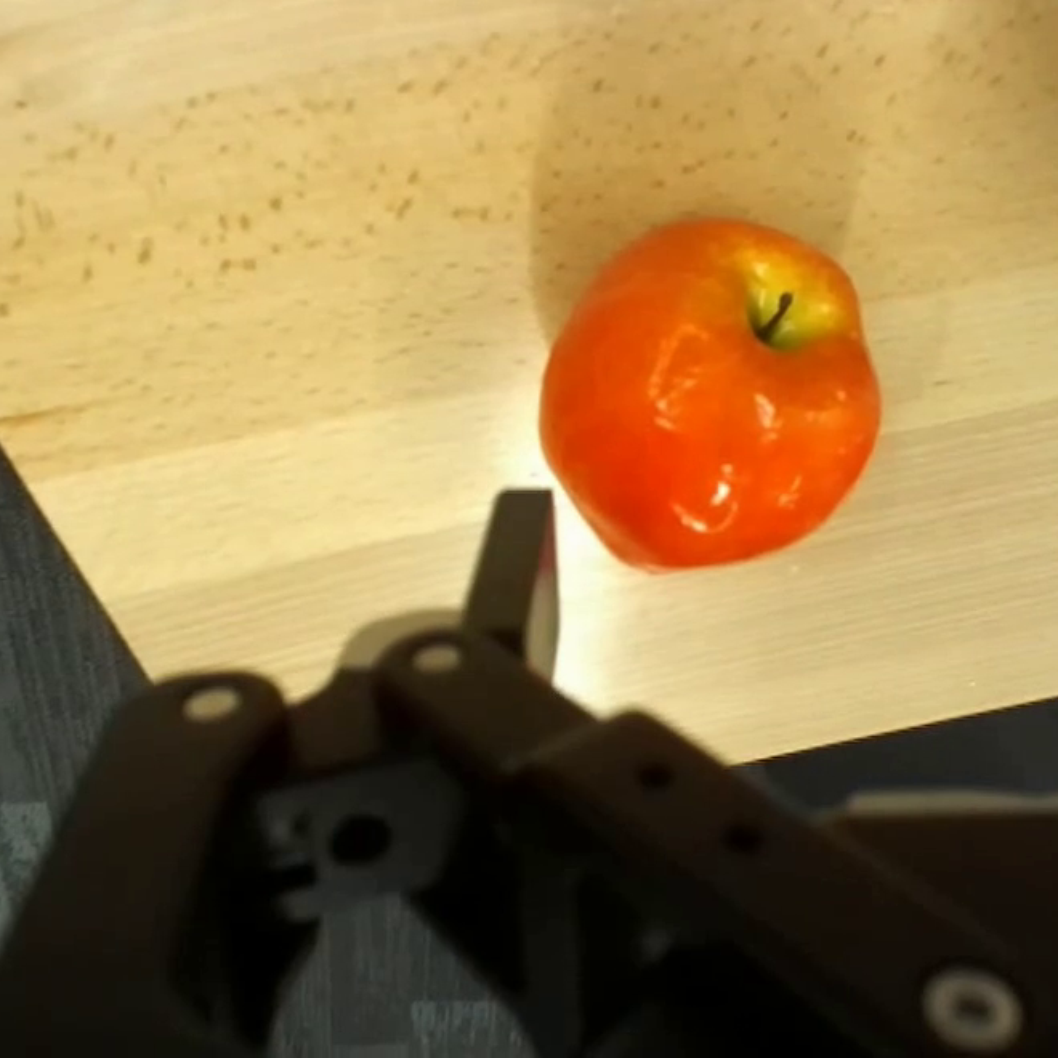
Does the apple near (710, 382) stretch wider than 10 centimeters?
no
